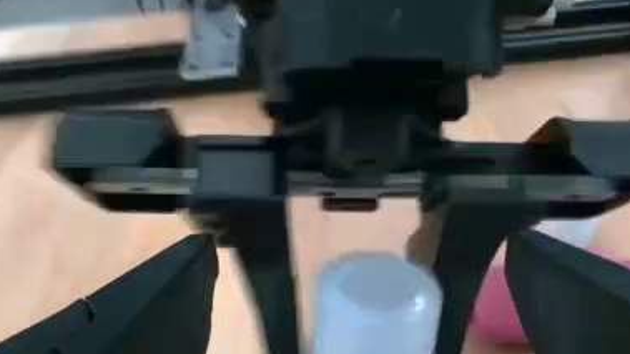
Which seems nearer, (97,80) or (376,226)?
(376,226)

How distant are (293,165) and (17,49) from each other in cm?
52.1

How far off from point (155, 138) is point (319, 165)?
0.043 meters

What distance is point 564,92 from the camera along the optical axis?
1.444 ft

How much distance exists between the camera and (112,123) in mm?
141

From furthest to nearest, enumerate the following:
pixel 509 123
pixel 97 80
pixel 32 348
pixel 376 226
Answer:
pixel 97 80, pixel 509 123, pixel 376 226, pixel 32 348

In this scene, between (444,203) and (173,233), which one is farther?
(173,233)

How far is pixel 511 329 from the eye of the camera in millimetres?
262

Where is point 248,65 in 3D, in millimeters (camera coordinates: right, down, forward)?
(-58, -97, 464)

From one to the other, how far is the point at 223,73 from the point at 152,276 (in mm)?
393

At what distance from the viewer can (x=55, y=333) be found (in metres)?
0.066

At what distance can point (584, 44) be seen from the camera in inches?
18.54

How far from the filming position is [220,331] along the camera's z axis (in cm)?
30.6

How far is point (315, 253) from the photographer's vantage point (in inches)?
13.40

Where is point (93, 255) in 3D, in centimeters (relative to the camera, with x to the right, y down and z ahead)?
(-14.5, 5.1, 35.4)

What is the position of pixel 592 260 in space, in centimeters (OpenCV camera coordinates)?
(4.5, 1.3, 8.8)

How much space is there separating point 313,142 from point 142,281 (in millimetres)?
70

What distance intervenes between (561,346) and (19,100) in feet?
1.613

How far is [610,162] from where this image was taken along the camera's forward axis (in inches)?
5.51

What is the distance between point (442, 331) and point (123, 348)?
101mm

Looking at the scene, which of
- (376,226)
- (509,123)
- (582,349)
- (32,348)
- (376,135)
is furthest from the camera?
(509,123)

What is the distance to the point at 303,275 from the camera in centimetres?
32.9
